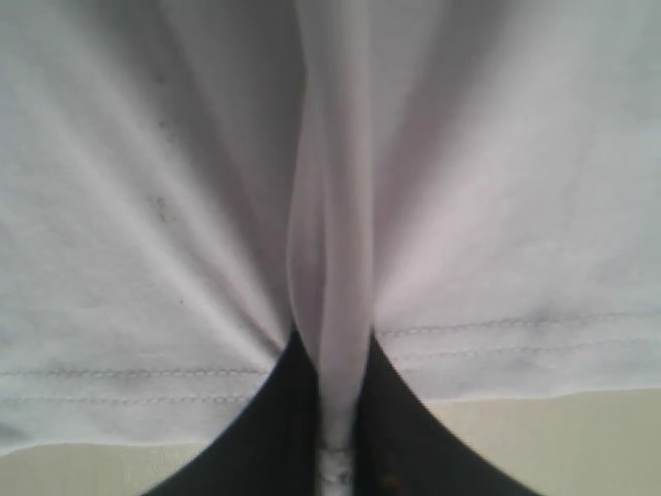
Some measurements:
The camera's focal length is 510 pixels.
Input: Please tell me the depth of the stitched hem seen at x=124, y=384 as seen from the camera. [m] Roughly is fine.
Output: 0.14 meters
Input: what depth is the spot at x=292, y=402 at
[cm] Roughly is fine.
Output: 8 centimeters
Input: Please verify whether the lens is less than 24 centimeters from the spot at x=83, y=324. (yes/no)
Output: yes
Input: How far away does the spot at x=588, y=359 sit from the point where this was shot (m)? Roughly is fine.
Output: 0.14 meters
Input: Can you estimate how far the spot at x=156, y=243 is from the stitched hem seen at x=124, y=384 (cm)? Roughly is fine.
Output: 5 centimeters
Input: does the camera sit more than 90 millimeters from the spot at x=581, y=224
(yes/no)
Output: yes
